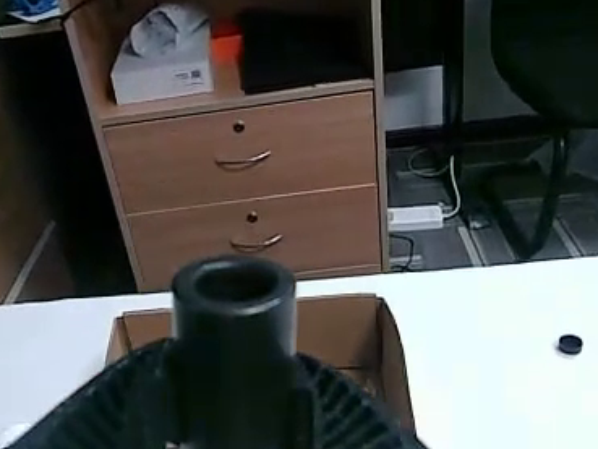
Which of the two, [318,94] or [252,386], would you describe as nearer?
[252,386]

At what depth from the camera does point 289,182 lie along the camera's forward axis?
58.63 inches

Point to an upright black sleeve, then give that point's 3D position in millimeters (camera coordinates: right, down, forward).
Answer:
[232,359], at (-11, 23, 123)

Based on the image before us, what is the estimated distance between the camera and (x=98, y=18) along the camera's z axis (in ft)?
5.231

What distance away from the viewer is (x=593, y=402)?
1.650 feet

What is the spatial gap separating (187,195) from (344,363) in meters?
0.999

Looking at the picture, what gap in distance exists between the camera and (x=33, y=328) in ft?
2.088

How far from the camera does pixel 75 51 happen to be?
1432 mm

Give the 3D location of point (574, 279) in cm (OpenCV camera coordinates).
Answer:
(22.9, 4.6, 62.3)

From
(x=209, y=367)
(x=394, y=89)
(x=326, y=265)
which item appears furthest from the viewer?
(x=394, y=89)

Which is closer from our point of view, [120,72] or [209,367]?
[209,367]

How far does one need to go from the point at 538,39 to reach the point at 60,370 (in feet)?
6.696

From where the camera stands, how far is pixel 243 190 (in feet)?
4.900

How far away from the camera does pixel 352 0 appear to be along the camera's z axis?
4.963 feet

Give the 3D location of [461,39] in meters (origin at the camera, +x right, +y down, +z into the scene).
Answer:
(0.467, -0.533, 2.177)

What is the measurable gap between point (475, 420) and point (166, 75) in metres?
1.109

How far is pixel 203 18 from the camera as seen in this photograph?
166.7 cm

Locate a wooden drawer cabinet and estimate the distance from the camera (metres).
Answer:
(237, 180), 1.481 metres

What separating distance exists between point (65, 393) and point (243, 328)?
485 millimetres
